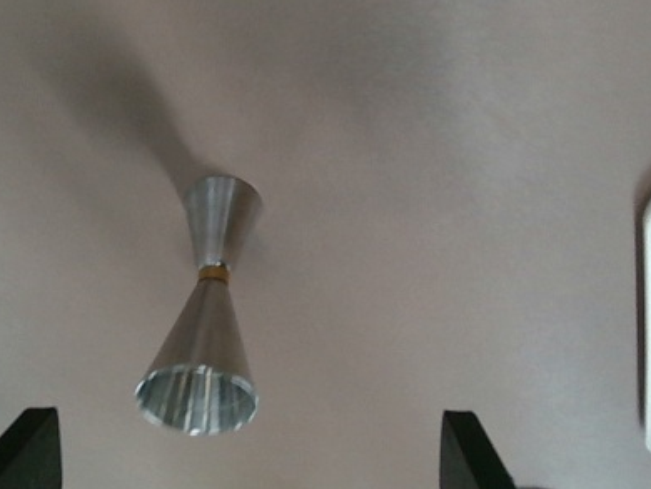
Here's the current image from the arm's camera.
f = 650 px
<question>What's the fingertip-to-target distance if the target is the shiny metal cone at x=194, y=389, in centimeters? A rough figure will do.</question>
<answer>10</answer>
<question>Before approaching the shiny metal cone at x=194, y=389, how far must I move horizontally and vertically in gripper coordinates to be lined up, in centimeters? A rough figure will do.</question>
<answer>3 left, 2 down</answer>
